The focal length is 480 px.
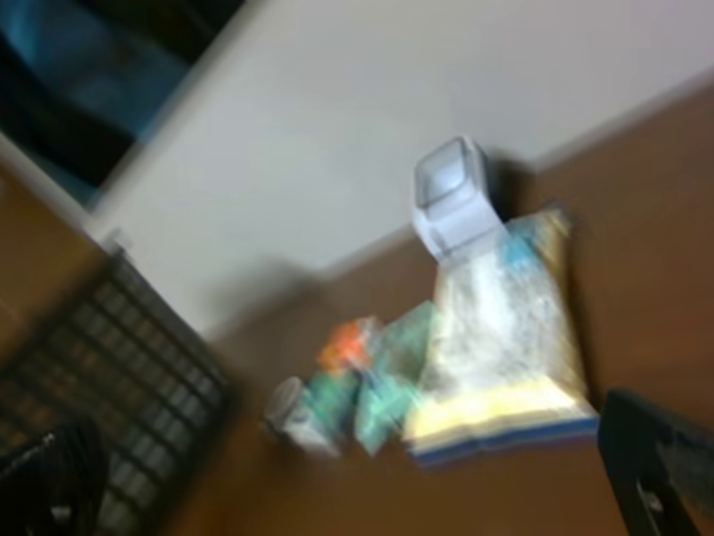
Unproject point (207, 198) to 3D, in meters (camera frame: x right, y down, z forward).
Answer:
(-0.255, -0.118, 0.815)

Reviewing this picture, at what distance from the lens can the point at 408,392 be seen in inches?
15.24

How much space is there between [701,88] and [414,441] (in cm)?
44.0

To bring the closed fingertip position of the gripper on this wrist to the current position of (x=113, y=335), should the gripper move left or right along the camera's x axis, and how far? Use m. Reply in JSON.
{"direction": "left", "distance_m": 0.291}

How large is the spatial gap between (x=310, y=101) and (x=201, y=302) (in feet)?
1.838

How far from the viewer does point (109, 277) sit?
582mm

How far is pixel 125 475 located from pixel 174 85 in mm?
590

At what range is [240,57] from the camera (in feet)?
2.044

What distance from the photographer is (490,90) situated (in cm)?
55.0

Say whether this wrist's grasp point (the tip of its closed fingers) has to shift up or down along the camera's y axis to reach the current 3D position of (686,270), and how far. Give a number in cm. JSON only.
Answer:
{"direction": "up", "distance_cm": 3.3}

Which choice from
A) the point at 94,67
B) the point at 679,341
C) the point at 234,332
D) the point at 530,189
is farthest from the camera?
the point at 234,332

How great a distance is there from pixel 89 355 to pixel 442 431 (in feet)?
1.390

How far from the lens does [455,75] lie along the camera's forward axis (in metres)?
0.552

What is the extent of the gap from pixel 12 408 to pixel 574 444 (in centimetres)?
52.1

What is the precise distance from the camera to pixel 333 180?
0.703 m

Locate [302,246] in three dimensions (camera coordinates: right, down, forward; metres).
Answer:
(-0.092, -0.036, 0.814)

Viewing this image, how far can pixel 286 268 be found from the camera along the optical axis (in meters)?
0.865

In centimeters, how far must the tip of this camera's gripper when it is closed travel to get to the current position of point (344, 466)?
35.4

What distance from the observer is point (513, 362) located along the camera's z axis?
32.4cm

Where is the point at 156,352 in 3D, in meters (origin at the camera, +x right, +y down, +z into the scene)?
(-0.255, 0.107, 0.606)

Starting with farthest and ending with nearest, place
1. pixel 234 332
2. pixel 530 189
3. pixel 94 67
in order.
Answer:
1. pixel 234 332
2. pixel 94 67
3. pixel 530 189

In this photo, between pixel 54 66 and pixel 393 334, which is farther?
pixel 54 66

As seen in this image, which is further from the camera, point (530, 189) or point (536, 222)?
point (530, 189)

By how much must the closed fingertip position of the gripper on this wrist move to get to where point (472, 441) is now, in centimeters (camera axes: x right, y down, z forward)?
(8.3, 8.5, 24.0)

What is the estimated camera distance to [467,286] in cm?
41.9

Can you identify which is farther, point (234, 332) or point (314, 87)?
point (234, 332)

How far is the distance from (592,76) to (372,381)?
1.278ft
